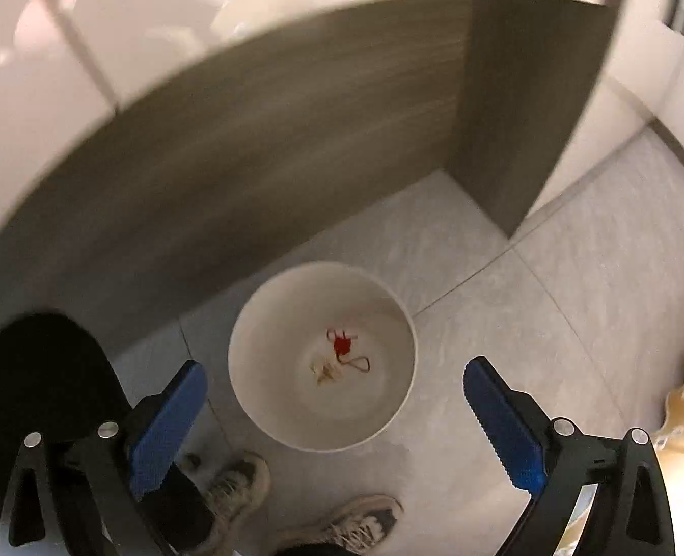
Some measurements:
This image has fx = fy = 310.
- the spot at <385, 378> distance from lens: 57.0 centimeters
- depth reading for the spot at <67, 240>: 33.4 centimeters
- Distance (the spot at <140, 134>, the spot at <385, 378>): 56.1 centimeters
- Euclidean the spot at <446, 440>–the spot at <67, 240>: 76.3 centimeters
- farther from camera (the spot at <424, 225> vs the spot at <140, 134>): The spot at <424, 225>
